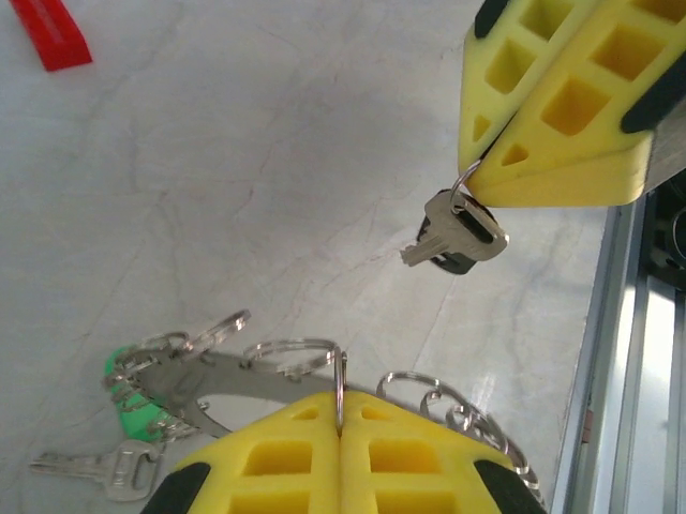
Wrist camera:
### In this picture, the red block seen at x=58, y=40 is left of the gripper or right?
Left, as far as I can tell.

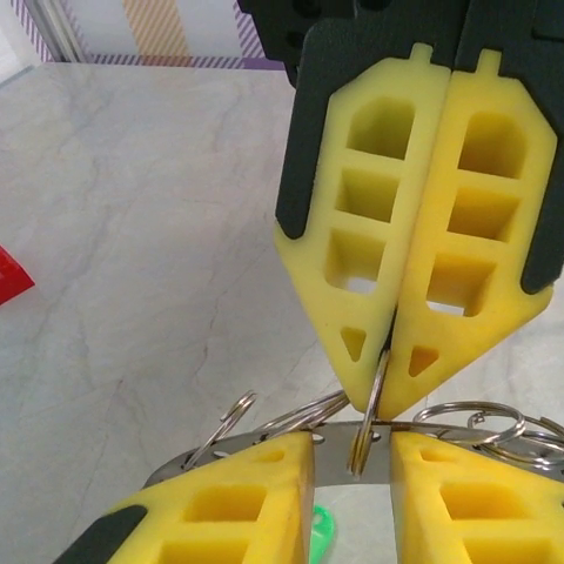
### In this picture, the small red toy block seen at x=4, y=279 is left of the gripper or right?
Left, as far as I can tell.

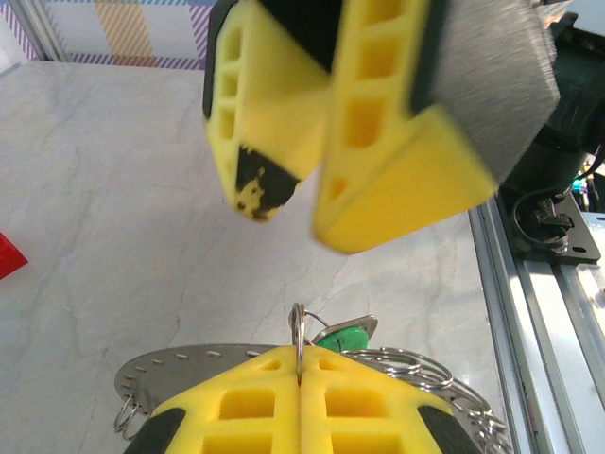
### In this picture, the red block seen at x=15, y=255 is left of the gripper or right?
Left, as far as I can tell.

